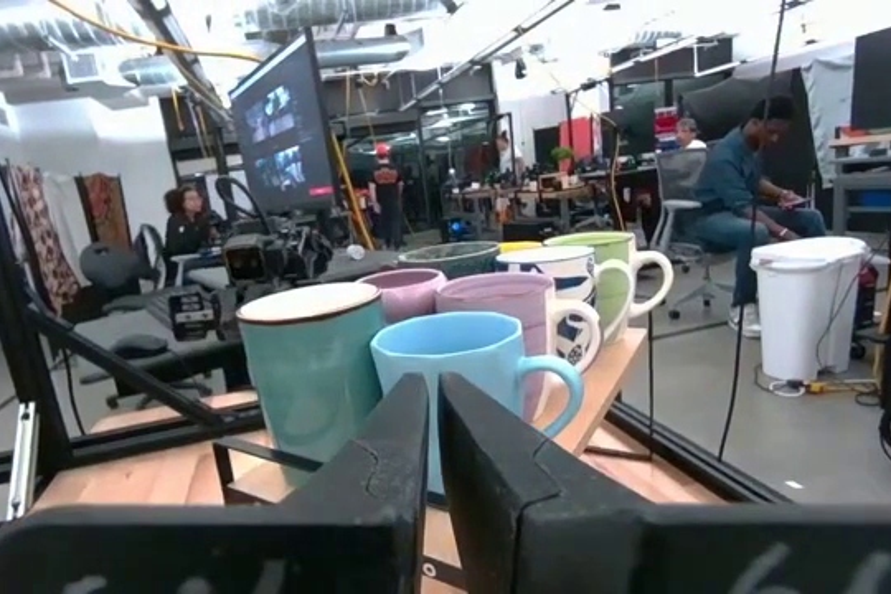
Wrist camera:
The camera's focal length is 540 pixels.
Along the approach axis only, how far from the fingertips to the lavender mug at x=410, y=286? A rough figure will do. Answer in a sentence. I'd say 30 centimetres.
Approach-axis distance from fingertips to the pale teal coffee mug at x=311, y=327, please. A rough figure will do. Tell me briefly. 19 centimetres more.
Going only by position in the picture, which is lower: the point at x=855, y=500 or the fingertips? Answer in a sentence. The point at x=855, y=500 is lower in the picture.
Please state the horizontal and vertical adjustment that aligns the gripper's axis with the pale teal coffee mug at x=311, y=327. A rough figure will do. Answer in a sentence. It's 5 centimetres left and 7 centimetres down.
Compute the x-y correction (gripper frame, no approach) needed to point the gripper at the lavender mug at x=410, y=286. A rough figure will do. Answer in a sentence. Go 1 centimetre right and 8 centimetres down.
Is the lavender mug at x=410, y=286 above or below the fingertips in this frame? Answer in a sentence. The lavender mug at x=410, y=286 appears above the fingertips in the frame.
